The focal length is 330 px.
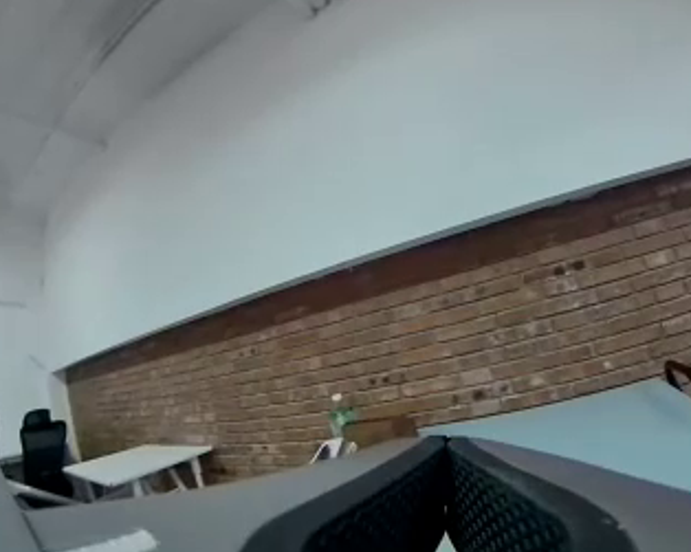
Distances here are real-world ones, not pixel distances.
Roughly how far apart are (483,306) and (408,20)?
122.8 cm

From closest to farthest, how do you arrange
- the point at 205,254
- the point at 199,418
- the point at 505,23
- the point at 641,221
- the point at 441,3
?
the point at 641,221 → the point at 505,23 → the point at 441,3 → the point at 205,254 → the point at 199,418

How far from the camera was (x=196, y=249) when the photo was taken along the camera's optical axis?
5.548ft

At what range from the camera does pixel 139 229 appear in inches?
80.19

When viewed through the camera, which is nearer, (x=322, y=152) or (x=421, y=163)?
(x=421, y=163)

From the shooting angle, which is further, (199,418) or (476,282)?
(199,418)

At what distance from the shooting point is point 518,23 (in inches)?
37.28

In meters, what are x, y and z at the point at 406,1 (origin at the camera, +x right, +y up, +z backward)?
(0.190, 1.219, -1.215)

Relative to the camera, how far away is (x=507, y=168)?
942mm

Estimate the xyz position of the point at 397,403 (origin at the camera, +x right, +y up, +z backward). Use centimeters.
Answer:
(18.0, -48.6, -120.8)

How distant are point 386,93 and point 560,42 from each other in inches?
26.84

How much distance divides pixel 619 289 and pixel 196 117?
2239mm

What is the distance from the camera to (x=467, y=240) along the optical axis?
3.677 feet

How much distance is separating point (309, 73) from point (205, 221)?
0.851m

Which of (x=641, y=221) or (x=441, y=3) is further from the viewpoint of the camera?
(x=441, y=3)

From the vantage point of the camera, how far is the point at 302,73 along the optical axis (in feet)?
4.758

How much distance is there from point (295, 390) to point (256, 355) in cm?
27.1

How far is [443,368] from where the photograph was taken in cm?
112.6

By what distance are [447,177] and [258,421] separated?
1378 millimetres

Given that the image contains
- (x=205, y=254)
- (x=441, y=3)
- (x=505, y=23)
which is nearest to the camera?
(x=505, y=23)

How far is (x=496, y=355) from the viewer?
3.387ft

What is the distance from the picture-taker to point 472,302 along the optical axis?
1094 mm

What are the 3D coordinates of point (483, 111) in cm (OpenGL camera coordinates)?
(44.3, 57.6, -99.6)
